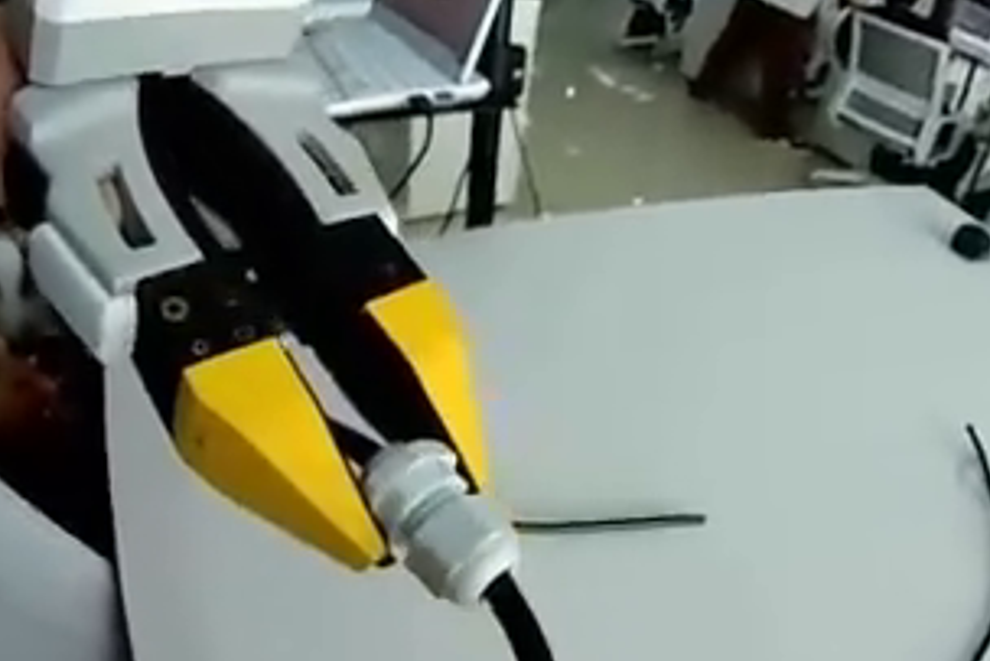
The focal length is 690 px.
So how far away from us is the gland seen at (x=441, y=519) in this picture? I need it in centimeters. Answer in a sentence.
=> Looking through the camera, the gland seen at (x=441, y=519) is about 12.3 cm away.
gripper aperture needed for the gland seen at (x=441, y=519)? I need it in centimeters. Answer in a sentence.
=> The span of the gland seen at (x=441, y=519) from edge to edge is 1.9 cm.
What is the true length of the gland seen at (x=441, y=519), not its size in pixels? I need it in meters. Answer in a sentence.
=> The true length of the gland seen at (x=441, y=519), not its pixel size, is 0.033 m.
